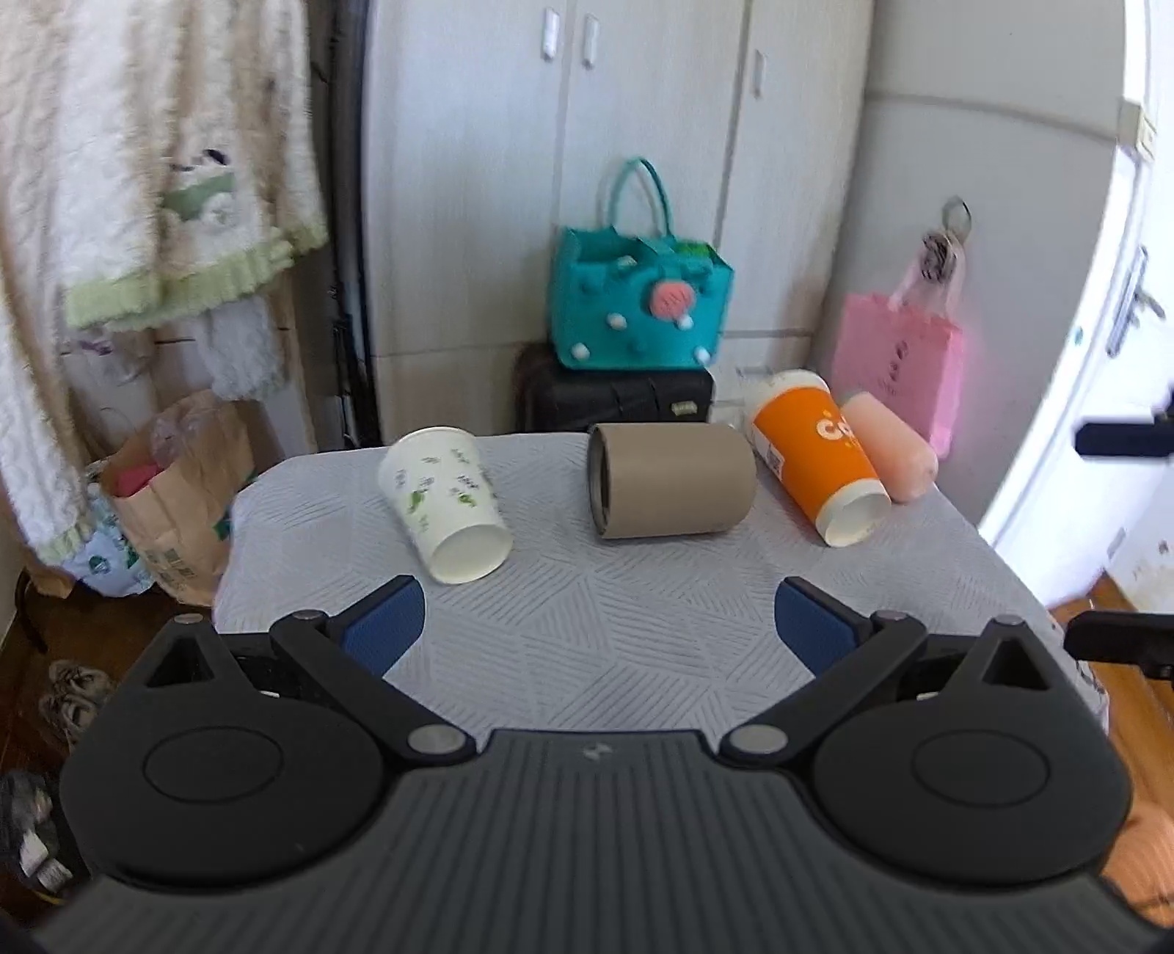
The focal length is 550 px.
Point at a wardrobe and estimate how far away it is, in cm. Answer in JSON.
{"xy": [486, 127], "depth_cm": 80.0}
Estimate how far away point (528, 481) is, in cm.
40.7
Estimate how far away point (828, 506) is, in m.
0.361
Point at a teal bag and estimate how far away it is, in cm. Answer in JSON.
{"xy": [629, 303], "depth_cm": 86.1}
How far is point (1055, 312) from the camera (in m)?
0.641
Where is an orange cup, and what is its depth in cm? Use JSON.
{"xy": [797, 428], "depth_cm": 40.4}
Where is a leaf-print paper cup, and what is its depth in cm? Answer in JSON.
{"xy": [434, 481], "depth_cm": 30.8}
